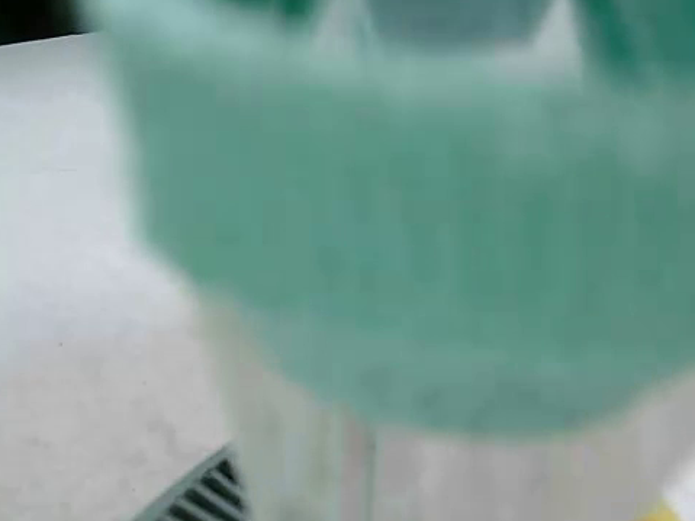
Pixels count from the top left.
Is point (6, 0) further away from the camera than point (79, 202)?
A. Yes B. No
A
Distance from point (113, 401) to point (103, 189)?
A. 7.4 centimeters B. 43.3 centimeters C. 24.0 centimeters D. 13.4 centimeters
D
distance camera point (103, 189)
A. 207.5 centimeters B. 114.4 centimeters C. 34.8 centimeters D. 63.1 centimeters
C
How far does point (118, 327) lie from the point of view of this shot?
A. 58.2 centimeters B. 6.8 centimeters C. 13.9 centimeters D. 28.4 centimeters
D
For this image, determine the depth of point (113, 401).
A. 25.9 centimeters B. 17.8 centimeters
A
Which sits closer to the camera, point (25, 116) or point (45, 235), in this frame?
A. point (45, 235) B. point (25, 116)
A
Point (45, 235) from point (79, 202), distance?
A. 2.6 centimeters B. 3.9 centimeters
A
